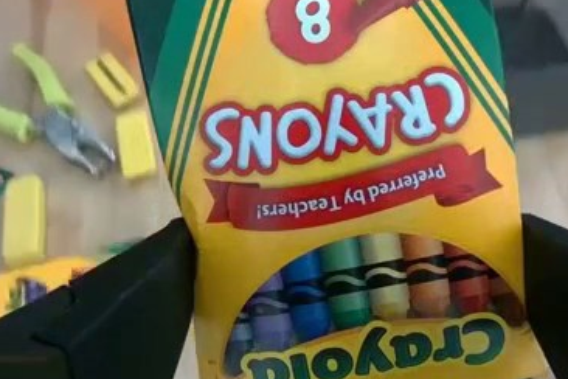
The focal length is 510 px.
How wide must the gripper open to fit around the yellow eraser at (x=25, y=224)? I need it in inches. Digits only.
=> 1.0
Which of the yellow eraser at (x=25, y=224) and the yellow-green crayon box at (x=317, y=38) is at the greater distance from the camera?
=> yellow eraser
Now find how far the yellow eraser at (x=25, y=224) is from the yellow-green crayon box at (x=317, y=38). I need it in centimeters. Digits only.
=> 28.6
